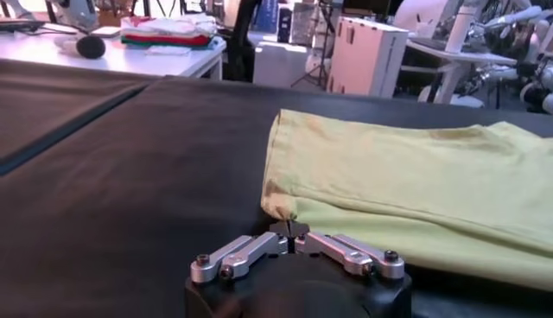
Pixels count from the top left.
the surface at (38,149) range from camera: 0.34 m
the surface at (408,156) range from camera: 0.39 m
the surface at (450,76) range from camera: 1.44 m
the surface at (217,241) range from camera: 0.25 m
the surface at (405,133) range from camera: 0.45 m
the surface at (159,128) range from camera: 0.42 m
